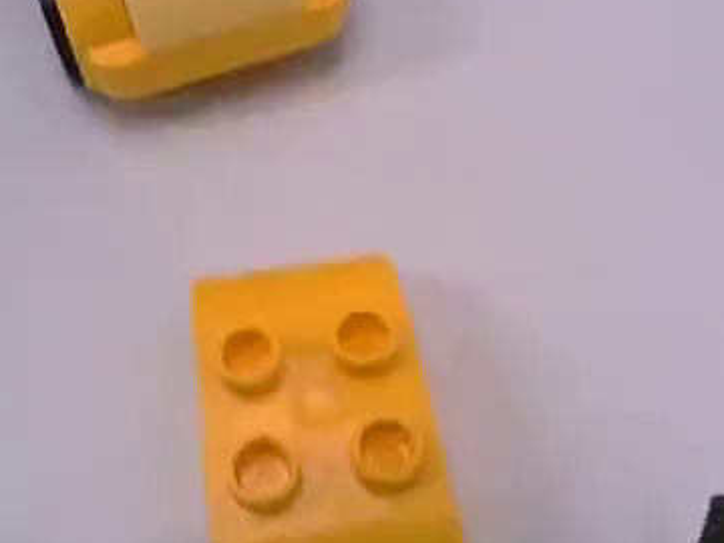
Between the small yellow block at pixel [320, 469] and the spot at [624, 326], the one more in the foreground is the small yellow block at pixel [320, 469].
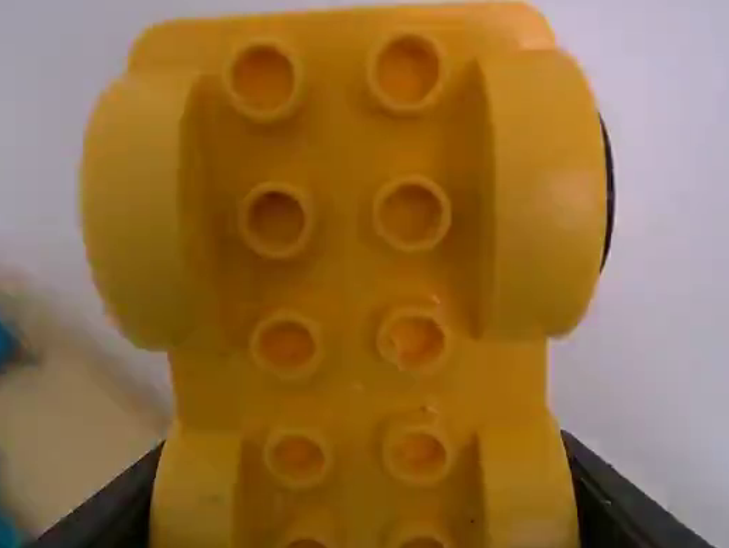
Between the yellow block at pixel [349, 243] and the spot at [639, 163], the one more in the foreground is the yellow block at pixel [349, 243].
